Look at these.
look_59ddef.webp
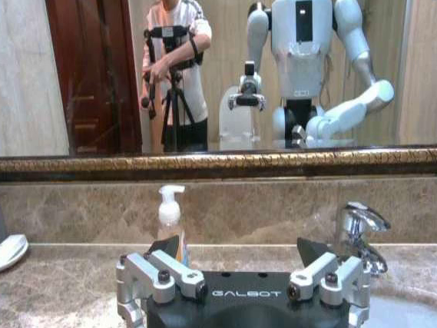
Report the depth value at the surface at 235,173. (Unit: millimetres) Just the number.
536
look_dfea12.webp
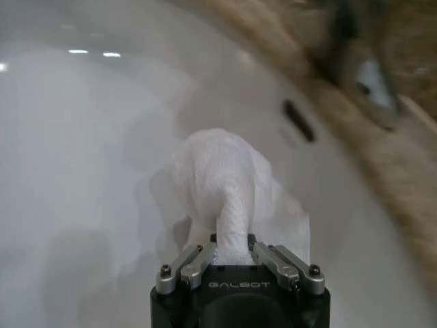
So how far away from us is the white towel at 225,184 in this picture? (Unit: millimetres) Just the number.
185
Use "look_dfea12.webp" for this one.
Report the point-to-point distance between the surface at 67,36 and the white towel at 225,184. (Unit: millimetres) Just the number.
252
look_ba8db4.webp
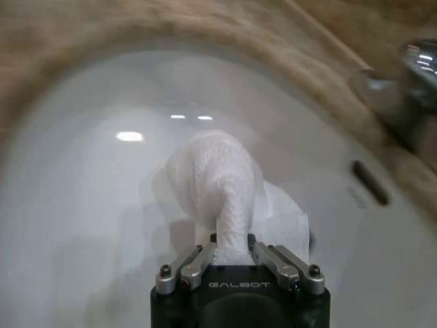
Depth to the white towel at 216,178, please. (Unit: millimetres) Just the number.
191
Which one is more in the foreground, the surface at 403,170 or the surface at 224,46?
surface at 403,170
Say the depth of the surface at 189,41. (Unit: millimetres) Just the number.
292
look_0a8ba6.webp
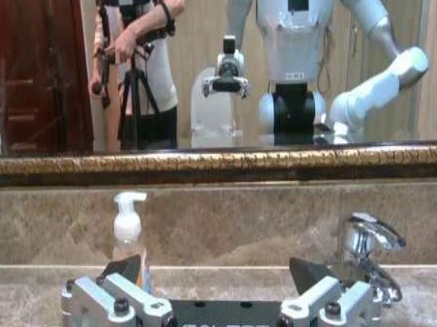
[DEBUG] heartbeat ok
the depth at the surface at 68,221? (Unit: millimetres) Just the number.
606
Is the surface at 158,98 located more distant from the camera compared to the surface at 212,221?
Yep
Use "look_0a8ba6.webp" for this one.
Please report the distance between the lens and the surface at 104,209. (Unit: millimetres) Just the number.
598
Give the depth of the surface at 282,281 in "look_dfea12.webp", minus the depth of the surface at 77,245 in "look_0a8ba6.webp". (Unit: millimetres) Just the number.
-491
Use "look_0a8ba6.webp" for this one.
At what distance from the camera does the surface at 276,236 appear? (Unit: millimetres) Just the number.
606
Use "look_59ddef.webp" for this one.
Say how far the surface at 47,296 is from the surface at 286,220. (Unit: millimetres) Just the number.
508
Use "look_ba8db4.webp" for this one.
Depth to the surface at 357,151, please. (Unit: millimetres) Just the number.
265
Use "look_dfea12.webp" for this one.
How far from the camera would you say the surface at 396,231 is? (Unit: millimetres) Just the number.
191
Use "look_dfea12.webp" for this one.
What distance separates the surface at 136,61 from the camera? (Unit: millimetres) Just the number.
310
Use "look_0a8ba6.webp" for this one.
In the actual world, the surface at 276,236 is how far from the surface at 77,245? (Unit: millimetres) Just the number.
393
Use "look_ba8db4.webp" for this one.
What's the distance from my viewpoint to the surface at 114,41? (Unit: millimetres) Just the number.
251
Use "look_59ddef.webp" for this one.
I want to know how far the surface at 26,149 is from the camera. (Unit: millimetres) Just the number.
1082
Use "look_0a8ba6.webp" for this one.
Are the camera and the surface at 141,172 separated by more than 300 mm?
Yep
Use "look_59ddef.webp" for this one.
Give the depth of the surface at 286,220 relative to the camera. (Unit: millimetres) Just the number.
545
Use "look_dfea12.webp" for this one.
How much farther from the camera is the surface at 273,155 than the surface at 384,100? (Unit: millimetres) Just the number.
68
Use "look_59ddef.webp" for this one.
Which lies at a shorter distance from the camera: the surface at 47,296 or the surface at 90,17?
surface at 47,296
